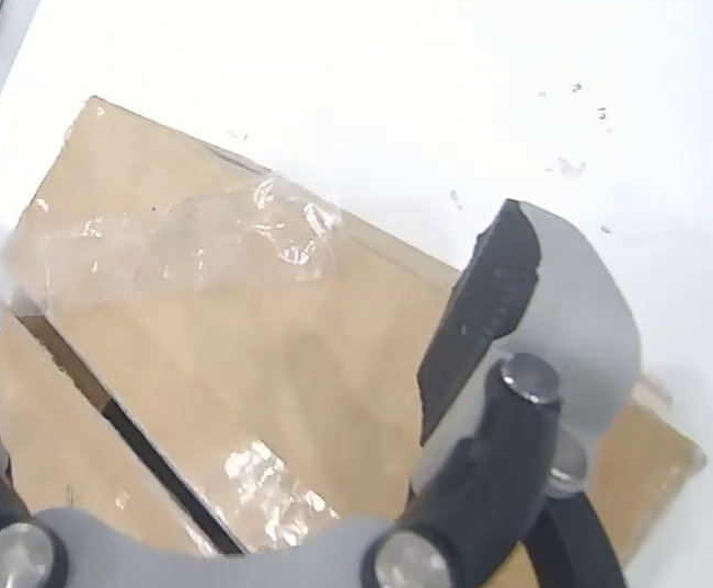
The camera is separated from the box located at (257, 364) by 21.2 cm.
The estimated depth of the spot at (673, 62) from the camera is 30.3 cm.
The distance from the camera to the spot at (527, 107) is 33.4 cm.
In camera coordinates, the spot at (263, 459) has a depth of 20.7 cm.
In this image, the depth of the spot at (123, 583) is roughly 5.7 cm.
distance from the spot at (527, 107) to the box located at (257, 364) is roughly 23.3 cm
